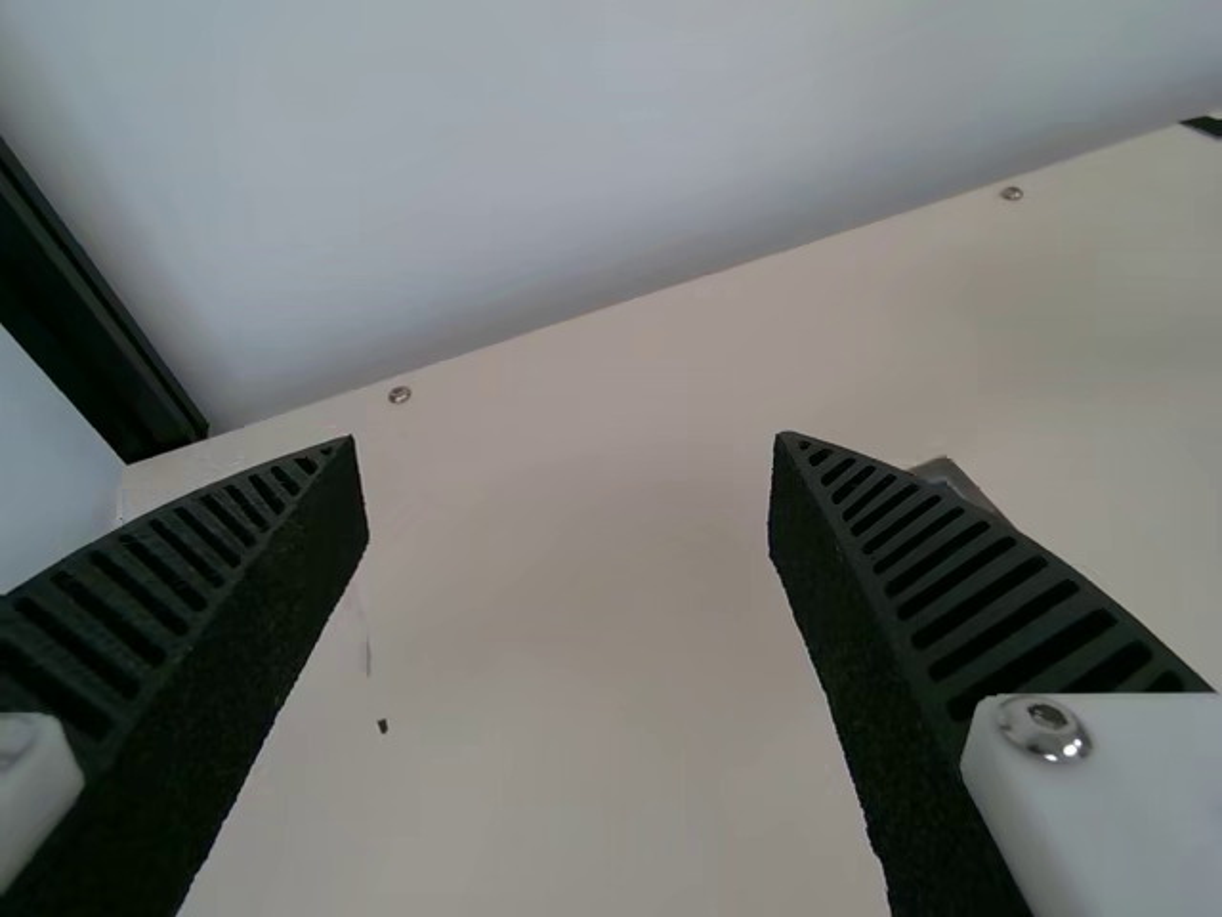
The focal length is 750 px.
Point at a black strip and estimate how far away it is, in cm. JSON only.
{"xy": [62, 310], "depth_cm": 37.4}
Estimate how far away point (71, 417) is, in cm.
46.1
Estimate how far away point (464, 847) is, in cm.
27.5
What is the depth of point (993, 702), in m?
0.070
